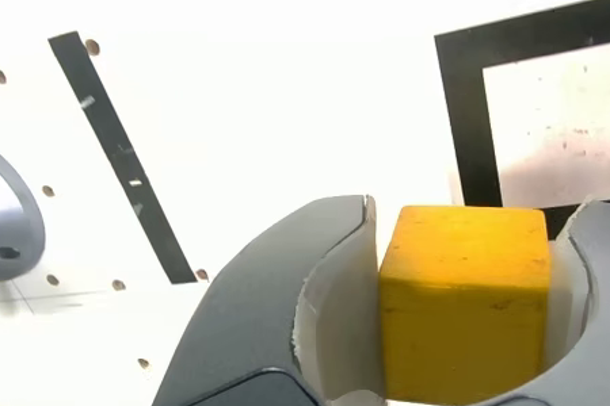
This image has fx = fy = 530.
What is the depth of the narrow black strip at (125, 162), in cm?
28.4
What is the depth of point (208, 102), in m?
0.263
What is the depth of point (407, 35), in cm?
22.7
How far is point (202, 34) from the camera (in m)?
0.246
